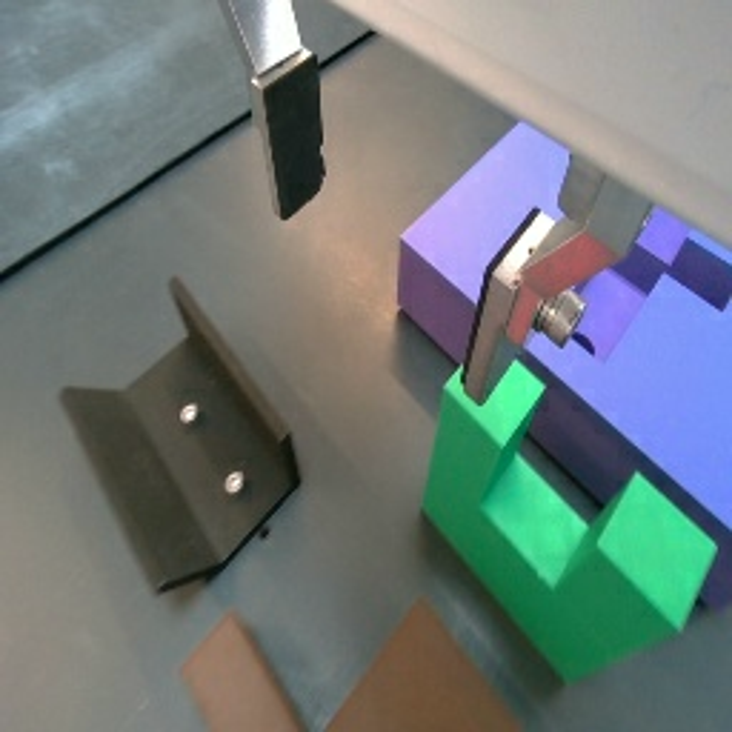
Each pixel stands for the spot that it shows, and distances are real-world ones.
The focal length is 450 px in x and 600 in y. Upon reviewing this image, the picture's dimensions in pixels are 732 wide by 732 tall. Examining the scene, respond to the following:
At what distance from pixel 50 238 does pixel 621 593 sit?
0.433m

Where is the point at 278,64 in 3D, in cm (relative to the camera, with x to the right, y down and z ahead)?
(-2.2, -6.4, 12.6)

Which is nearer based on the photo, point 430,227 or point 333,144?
point 430,227

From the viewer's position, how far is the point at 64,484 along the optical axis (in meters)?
0.278

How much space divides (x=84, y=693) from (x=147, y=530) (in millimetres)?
70

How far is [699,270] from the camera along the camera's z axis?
0.949ft

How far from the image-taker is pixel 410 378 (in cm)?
30.7

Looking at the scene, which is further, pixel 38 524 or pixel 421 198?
pixel 421 198

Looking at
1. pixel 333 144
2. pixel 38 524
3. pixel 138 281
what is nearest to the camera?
pixel 38 524

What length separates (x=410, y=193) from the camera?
0.392 m

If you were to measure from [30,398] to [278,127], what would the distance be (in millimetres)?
277

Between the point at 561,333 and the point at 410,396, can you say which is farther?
the point at 410,396

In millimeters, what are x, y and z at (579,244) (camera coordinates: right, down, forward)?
(47, -19, 95)

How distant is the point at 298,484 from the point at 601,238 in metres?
0.216

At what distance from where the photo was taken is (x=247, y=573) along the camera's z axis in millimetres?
253

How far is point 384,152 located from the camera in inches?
16.47

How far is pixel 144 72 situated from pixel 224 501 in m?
0.313

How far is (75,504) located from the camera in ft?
0.894

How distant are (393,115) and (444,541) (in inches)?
12.73

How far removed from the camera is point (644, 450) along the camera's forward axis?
22.1cm

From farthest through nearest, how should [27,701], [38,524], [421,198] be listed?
1. [421,198]
2. [38,524]
3. [27,701]

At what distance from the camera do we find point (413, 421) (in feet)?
0.961

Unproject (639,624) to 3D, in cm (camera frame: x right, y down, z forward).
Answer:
(10.1, 7.0, 15.8)
